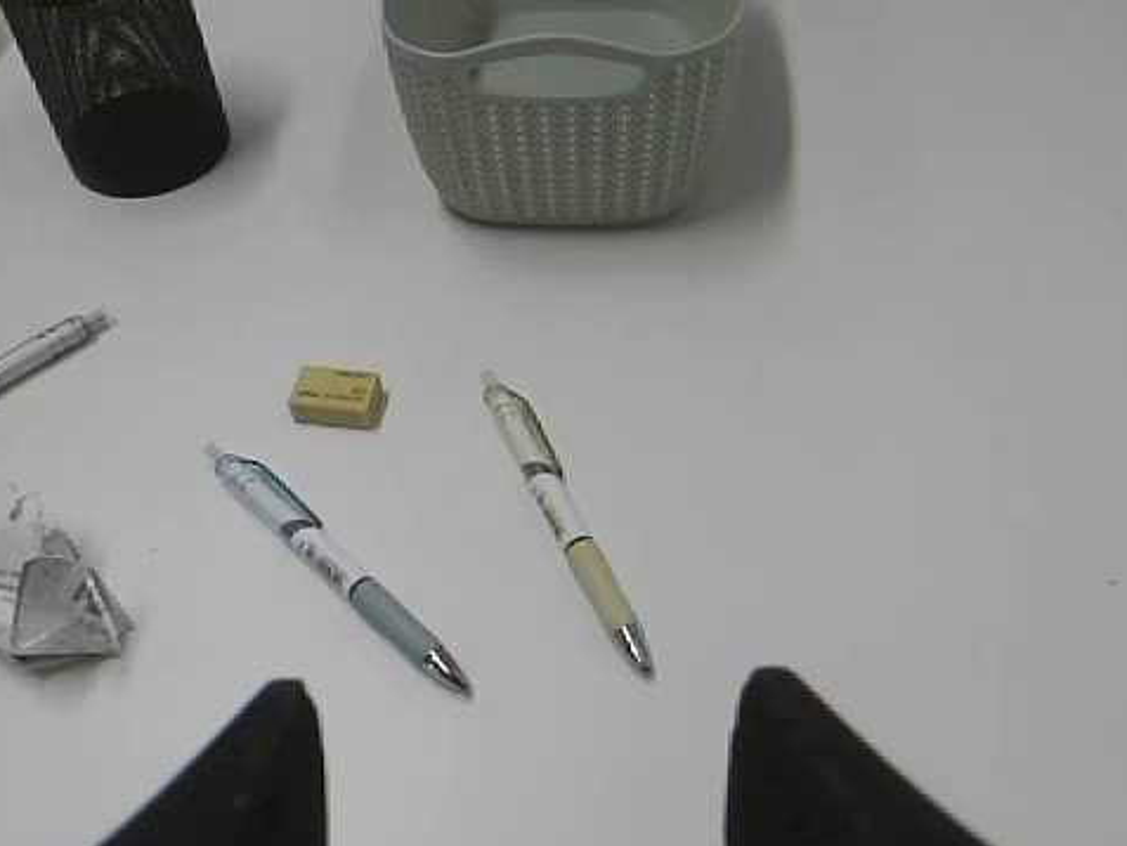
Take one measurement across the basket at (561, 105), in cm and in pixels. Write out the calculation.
True size ~ 13.4 cm
Opposite edges: (402, 114), (728, 114)
Size in pixels = 728 - 402 = 326 px
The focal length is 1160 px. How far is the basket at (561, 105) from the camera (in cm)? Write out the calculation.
Distance = focal length * true size / size in pixels = 1160 * 13.4 / 326 = 47.7 cm
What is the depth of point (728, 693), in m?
0.372
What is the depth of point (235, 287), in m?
0.501
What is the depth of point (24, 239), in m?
0.527
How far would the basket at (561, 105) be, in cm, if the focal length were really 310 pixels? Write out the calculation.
Distance = focal length * true size / size in pixels = 310 * 13.4 / 326 = 12.7 cm
